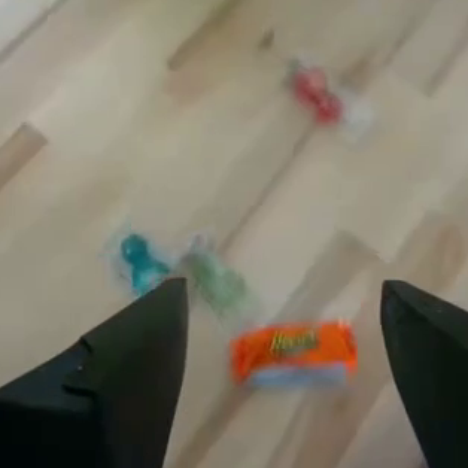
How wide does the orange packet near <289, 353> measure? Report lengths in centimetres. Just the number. 3.7
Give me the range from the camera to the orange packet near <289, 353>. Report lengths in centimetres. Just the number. 30.2
